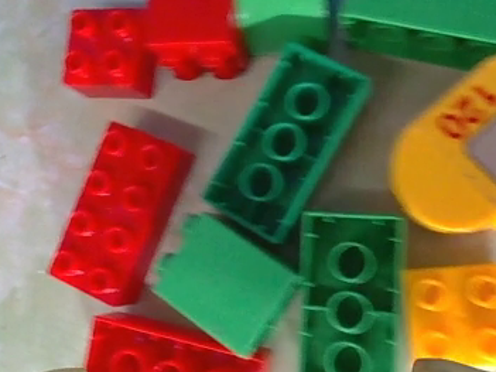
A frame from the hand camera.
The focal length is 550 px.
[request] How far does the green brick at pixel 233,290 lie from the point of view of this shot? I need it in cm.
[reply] around 17.7 cm
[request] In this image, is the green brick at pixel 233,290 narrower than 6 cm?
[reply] yep
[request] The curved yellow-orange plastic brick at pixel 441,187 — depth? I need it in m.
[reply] around 0.166 m
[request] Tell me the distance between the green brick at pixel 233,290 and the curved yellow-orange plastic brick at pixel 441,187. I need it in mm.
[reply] around 72 mm
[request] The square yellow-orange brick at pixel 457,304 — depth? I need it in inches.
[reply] around 6.7 in
